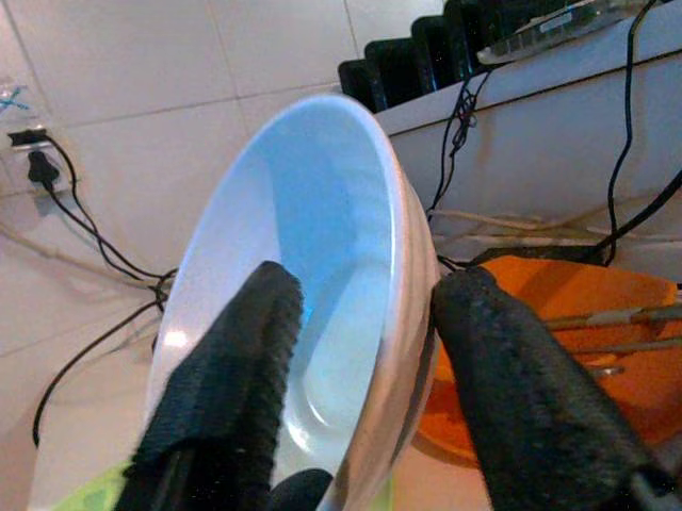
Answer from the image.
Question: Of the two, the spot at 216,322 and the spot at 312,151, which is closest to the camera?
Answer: spot at 216,322

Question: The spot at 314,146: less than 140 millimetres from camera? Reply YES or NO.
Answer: NO

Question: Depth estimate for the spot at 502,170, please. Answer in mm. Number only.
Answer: 494

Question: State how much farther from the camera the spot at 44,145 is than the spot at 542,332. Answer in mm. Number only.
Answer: 494

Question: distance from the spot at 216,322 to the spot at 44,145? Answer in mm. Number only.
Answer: 629

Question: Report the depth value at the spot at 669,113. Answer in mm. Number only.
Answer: 339

